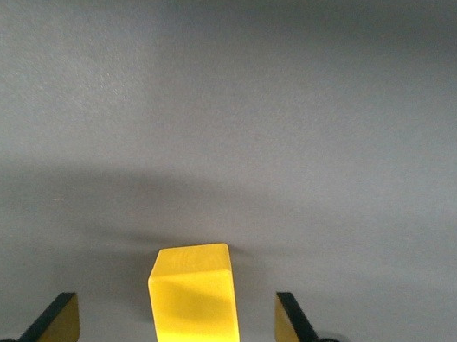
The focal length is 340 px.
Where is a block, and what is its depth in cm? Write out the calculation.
Location: (194, 298)
Edge pixels: (150, 303), (234, 294)
Size in the image = √((234 - 150)² + (303 - 294)²) = 84 px
Actual size ≈ 4.9 cm
Distance = focal length · actual size / size in the image = 340 · 4.9 / 84 = 19.8 cm
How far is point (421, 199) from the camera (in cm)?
23.2
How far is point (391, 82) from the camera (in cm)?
22.1
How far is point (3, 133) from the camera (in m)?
0.234
